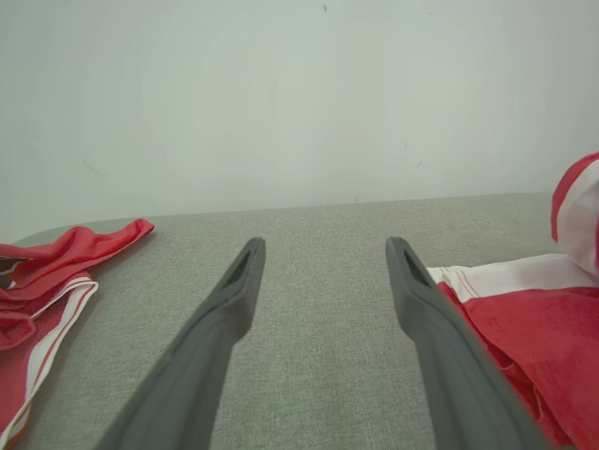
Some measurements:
From the look of it, the point at 516,317 is 19.8 cm from the camera.
From the look of it, the point at 487,247 is 28.1 cm from the camera.
From the look of it, the point at 537,132 is 51.5 cm from the camera.
